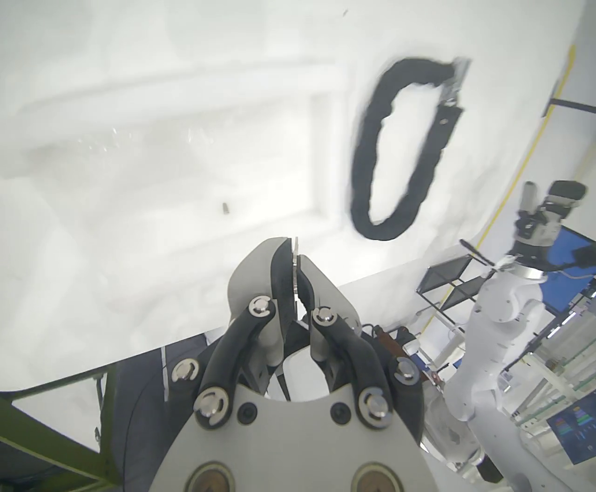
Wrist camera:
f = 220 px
Q: Calculate the distance from the surface at (53,344) to the surface at (389,44). No need to be exact. Reply in plain English.
A: The distance separating the surface at (53,344) and the surface at (389,44) is roughly 473 mm.
Q: Calculate the distance from the surface at (231,181) to the surface at (97,145). No need to be exact. Reply in plain English.
A: The distance separating the surface at (231,181) and the surface at (97,145) is roughly 103 mm.
Q: Calculate the distance from the surface at (303,172) to the surface at (151,30). No need to be exact. Reply in plain English.
A: The distance separating the surface at (303,172) and the surface at (151,30) is roughly 162 mm.
Q: the surface at (53,344) further than 500 mm from cam
Write 1 for yes and 0 for no.
A: 0
Q: Compute the depth of the surface at (231,181) in camera coordinates. No need to be exact. Reply in plain English.
A: In camera coordinates, the surface at (231,181) has a depth of 212 mm.
Q: please estimate depth for the surface at (97,145)
No need to be exact. Reply in plain English.
A: In camera coordinates, the surface at (97,145) has a depth of 155 mm.
Q: please estimate depth for the surface at (303,172)
No need to be exact. Reply in plain English.
A: The camera sees the surface at (303,172) at a depth of 238 mm.
Q: depth of the surface at (215,198)
No need to be exact. Reply in plain English.
A: The surface at (215,198) sits 214 mm from the camera.
